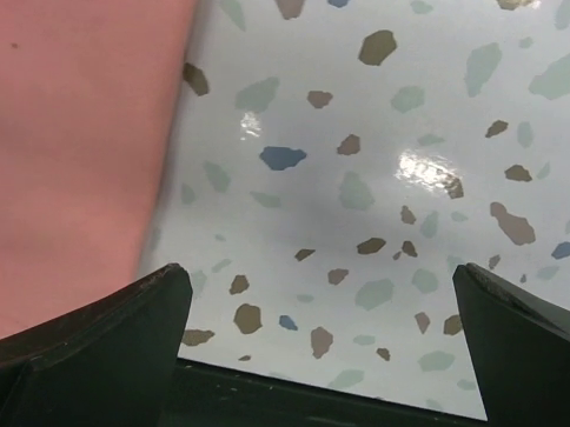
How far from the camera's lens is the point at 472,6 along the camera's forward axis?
0.177 m

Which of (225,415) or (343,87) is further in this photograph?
(225,415)

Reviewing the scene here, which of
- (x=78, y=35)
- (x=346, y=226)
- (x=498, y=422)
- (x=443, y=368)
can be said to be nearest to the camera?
(x=498, y=422)

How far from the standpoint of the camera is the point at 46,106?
0.655 ft

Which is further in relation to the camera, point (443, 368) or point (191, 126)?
point (443, 368)

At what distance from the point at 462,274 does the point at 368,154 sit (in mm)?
80

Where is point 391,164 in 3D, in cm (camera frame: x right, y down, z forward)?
(4.8, -2.2, 20.4)

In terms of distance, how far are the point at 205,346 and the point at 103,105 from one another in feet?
0.428

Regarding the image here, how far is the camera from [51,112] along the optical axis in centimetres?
20.0

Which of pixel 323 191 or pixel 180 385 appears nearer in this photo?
pixel 323 191

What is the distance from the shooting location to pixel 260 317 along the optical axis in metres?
0.240

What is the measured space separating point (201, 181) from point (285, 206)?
39 millimetres

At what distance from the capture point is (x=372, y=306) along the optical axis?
23.5 centimetres

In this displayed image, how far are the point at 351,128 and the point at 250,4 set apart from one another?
0.064 m

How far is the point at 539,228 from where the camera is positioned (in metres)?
0.214

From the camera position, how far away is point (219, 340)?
0.247m

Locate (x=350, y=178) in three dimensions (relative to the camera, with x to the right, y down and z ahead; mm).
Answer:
(30, -16, 208)

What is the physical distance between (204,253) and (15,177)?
88 mm

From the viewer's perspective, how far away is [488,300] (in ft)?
0.380

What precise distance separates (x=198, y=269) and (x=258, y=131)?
76 mm

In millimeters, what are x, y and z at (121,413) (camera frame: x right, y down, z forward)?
(-36, 44, 104)

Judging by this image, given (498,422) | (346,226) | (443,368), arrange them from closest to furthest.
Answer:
(498,422)
(346,226)
(443,368)

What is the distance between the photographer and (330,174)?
0.208 meters
